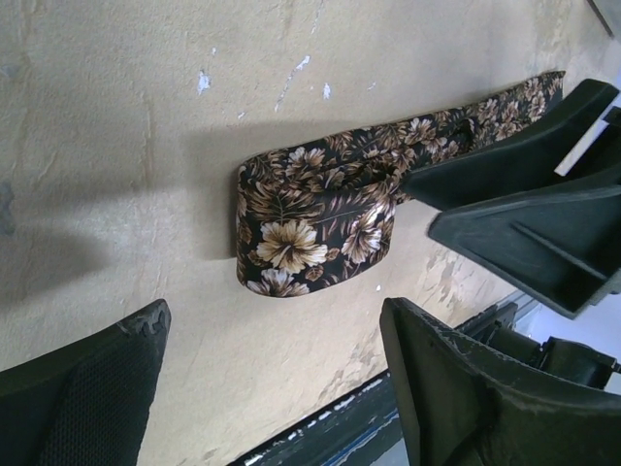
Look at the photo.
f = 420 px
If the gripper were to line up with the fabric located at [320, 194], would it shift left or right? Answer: Right.
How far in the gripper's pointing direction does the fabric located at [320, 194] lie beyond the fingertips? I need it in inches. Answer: 2.0 in.
